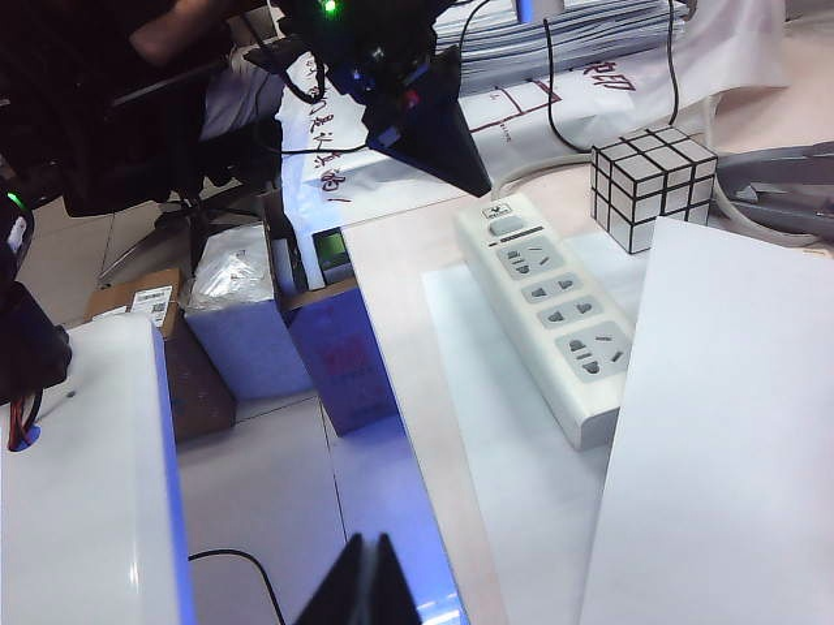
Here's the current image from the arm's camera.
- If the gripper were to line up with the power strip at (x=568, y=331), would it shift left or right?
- right
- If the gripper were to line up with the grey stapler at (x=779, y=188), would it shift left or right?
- right
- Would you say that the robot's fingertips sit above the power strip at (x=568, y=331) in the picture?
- no
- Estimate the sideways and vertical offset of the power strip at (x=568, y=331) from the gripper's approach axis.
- right 8.2 centimetres, down 9.3 centimetres
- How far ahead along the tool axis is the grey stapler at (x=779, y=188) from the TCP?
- 31.2 centimetres
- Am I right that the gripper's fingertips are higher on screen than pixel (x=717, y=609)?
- yes
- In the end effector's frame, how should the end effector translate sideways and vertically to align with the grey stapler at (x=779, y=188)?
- right 23.2 centimetres, down 5.2 centimetres
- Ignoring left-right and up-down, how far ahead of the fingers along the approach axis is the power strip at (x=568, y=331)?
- 20.3 centimetres
